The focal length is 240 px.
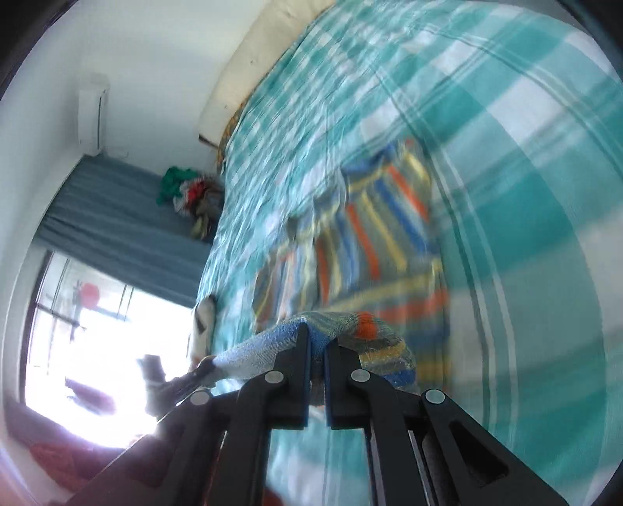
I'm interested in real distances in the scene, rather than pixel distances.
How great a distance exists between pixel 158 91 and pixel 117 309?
2.196 meters

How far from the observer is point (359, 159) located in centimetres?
33.6

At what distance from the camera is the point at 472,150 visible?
0.182 metres

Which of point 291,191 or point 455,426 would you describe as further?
point 291,191

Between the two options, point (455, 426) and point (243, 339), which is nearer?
point (455, 426)

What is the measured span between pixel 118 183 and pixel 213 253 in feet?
6.367

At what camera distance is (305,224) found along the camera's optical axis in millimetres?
419

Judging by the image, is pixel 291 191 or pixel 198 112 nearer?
pixel 291 191

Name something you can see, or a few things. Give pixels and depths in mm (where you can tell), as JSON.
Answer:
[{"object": "bright window", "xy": [97, 335]}, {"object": "pale pillow", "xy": [253, 78], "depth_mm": 1213}, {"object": "garment", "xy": [374, 241], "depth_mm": 267}, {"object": "blue curtain", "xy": [113, 210], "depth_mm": 1830}]

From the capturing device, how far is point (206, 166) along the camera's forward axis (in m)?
2.214

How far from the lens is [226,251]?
40.62 inches

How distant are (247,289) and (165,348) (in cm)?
221.1

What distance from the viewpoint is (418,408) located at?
0.210ft

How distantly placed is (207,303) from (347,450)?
0.780 metres

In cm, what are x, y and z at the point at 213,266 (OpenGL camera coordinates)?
(-54.3, 0.5, -120.6)

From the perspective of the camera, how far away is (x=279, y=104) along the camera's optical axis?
3.669 ft

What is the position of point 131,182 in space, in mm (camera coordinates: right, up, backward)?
(-2114, 977, -2051)

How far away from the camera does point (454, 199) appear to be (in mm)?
193
